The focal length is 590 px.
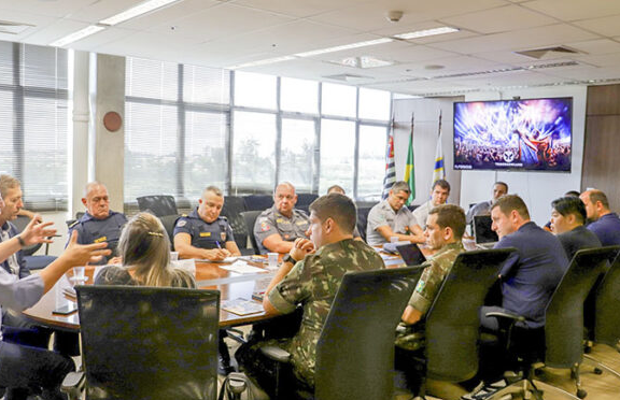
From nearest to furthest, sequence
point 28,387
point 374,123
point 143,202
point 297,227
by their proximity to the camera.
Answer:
point 28,387, point 297,227, point 143,202, point 374,123

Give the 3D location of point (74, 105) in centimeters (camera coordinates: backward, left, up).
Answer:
(-757, 303, 121)

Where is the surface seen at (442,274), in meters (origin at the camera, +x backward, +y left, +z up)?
(-3.30, -0.74, -0.41)

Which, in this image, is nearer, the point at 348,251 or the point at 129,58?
the point at 348,251

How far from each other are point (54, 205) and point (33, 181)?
415mm

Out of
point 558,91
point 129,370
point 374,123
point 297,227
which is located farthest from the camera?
point 374,123

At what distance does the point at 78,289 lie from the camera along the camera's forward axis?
2.00 metres

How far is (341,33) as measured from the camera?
18.7 feet

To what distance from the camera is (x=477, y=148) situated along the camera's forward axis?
9.19m

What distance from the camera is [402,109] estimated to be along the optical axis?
441 inches

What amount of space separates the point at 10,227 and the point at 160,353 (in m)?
2.38

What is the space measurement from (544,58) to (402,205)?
7.75ft

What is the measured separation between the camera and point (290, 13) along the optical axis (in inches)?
196

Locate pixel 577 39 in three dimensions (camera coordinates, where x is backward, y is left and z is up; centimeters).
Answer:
(-559, -247, 149)

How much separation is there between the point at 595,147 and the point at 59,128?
24.1ft

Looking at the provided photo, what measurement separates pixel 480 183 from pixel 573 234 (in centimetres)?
559

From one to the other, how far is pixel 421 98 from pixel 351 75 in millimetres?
2847

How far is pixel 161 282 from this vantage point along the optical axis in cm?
239

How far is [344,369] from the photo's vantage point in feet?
8.83

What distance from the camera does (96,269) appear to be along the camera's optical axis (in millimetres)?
3777

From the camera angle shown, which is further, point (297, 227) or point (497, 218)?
point (297, 227)

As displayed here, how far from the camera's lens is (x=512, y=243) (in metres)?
3.82

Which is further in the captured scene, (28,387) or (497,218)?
(497,218)
